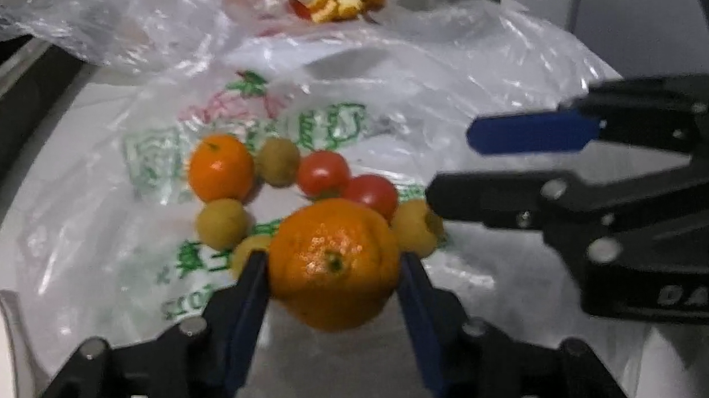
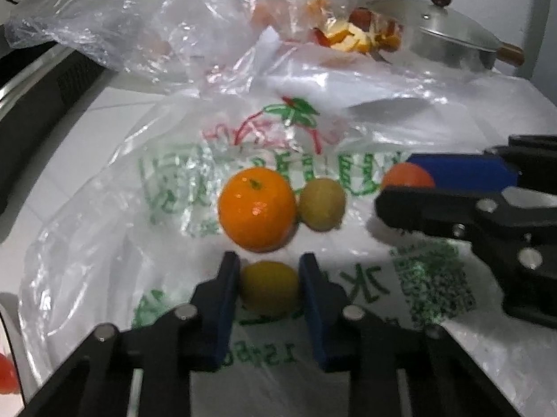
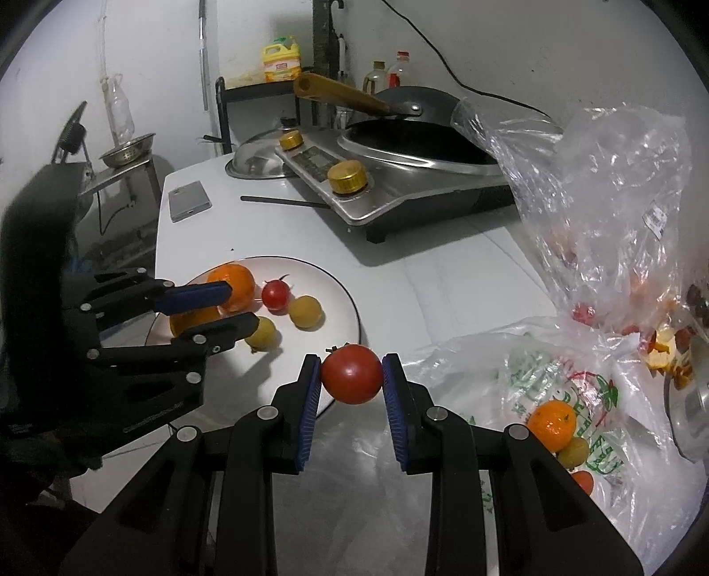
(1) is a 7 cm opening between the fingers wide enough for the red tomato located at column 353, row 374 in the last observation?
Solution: Yes.
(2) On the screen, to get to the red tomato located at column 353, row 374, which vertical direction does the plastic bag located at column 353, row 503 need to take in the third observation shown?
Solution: up
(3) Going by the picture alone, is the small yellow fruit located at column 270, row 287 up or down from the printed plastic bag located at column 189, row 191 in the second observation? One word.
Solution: down
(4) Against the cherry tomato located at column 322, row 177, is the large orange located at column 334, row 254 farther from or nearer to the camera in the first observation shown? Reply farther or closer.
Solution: closer
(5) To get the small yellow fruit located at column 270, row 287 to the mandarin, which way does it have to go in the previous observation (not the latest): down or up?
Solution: up
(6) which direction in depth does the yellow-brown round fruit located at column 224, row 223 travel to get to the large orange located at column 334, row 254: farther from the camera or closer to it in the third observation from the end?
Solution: closer
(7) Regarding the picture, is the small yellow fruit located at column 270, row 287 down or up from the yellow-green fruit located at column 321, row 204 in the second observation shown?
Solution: down
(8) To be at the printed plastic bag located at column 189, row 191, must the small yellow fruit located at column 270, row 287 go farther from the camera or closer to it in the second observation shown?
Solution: farther
